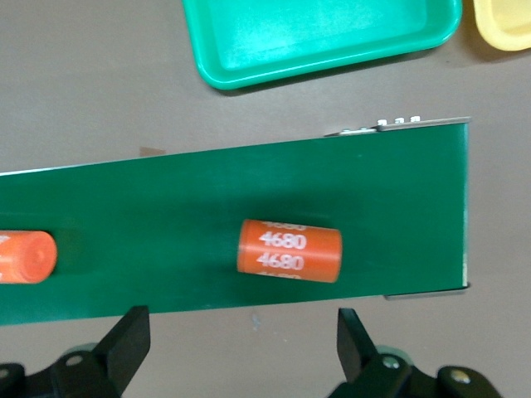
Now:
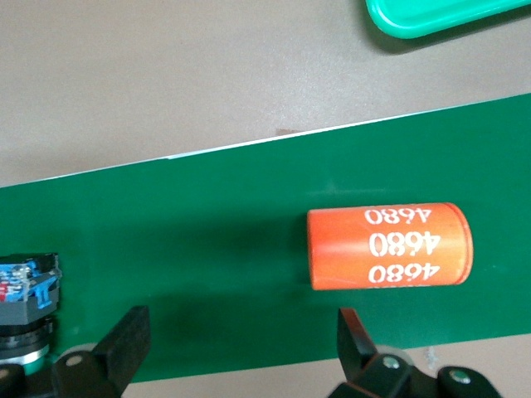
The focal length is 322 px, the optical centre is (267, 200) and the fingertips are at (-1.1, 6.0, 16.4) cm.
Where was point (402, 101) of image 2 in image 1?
[233, 132]
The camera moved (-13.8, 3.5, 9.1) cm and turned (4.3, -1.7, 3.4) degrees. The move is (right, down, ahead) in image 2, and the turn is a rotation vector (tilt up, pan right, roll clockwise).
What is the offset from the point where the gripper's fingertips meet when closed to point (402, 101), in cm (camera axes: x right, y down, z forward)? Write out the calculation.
In image 1: (233, 132)
Lens distortion: small
Corrected for the turn = (233, 132) rotated by (-4.3, 1.7, -3.4) degrees = (240, 159)
Disparity in x = 240 - 402 = -162 px
Pixels from centre = 240 - 267 = -27 px
Depth = (focal length * move right - pixels from centre * move ahead) / disparity = (322 * (-13.8) - (-27) * 9.1) / (-162) = (-4443.6 - (-245.7)) / (-162) = -4197.9 / (-162) = 25.9 cm
Right of the camera = (x - centre x) * depth / focal length = (402 - 267) * 25.9 / 322 = 10.9 cm
Down from the camera = (y - centre y) * depth / focal length = (101 - 200) * 25.9 / 322 = -8.0 cm
Offset = (right, down, depth) - fingertips = (10.9, -8.0, 25.9) - (-1.1, 6.0, 16.4) = (12.0, -14.0, 9.5) cm
Between the fingers? no
